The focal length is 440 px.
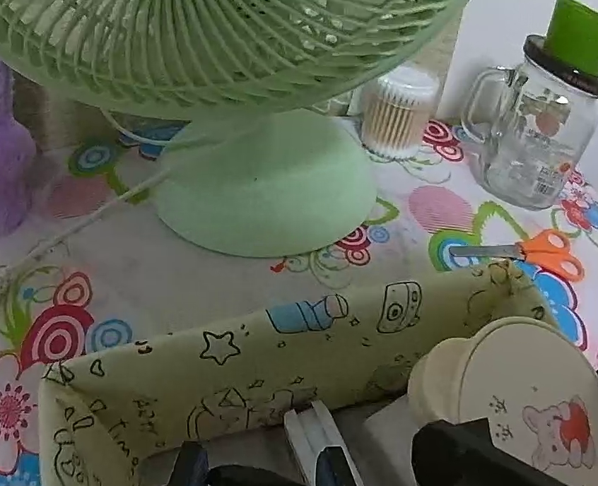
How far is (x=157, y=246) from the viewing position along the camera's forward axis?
0.289 m

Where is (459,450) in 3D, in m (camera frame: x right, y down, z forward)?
(0.035, 0.041, 0.079)

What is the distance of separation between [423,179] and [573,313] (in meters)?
0.164

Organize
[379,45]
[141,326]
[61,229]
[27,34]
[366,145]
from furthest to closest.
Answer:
[366,145]
[61,229]
[141,326]
[379,45]
[27,34]

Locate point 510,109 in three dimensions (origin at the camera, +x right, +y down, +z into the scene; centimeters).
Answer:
(16.8, -11.5, 30.8)

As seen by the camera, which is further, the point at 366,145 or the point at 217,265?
the point at 366,145

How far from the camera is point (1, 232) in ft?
0.951

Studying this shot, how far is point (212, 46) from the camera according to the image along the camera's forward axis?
0.146 m

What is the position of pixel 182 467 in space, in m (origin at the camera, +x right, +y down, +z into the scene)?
(-0.029, 0.055, 0.094)

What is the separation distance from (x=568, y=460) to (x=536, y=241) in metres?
0.270

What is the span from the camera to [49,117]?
34.6cm

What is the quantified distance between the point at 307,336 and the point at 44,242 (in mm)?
241

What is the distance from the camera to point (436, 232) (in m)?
0.318

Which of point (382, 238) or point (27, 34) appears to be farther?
point (382, 238)

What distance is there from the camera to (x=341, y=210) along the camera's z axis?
309 millimetres

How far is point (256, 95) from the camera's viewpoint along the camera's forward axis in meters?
0.188

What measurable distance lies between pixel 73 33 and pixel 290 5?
78 mm

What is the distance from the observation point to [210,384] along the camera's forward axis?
5.68 inches

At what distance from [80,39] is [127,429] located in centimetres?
15.6

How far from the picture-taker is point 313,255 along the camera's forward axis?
0.293 metres

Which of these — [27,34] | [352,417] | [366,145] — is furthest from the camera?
[366,145]

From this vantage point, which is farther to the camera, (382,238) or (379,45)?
(382,238)

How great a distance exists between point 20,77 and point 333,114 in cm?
29.1
